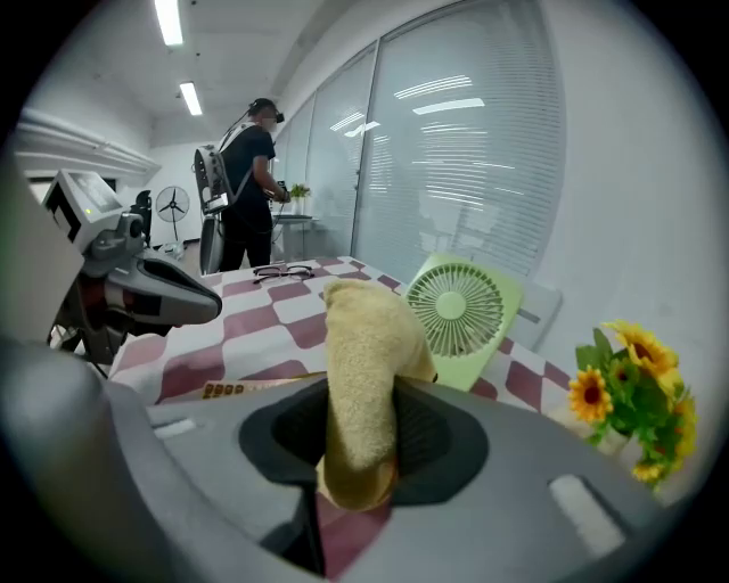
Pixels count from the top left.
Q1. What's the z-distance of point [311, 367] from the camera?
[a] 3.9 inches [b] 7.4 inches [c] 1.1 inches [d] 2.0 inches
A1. [b]

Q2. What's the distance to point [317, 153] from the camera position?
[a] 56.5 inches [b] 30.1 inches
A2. [a]

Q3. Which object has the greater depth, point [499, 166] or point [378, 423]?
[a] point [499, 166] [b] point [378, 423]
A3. [a]

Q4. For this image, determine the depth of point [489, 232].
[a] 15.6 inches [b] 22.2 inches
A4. [b]

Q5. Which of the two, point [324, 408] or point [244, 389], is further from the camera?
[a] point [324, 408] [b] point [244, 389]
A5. [b]

